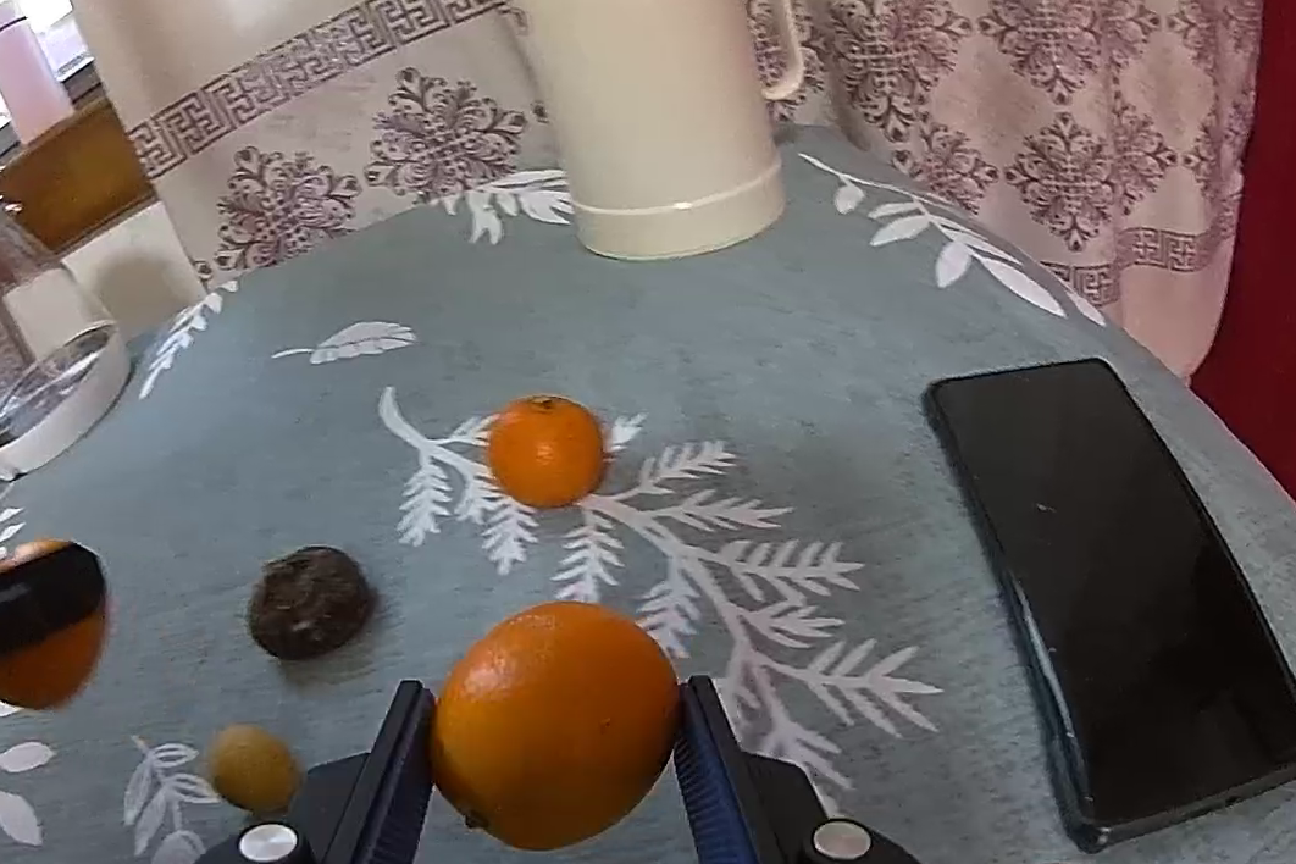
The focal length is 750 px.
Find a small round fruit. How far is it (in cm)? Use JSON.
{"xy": [558, 713], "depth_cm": 10.3}
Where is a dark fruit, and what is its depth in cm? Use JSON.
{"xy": [314, 597], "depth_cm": 23.2}
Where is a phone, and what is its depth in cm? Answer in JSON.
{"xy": [1168, 696], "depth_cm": 13.1}
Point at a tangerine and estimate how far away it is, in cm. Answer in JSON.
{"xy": [43, 674], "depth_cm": 14.8}
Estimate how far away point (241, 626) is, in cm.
26.2
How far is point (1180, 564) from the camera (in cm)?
15.2
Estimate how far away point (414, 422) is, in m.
0.32
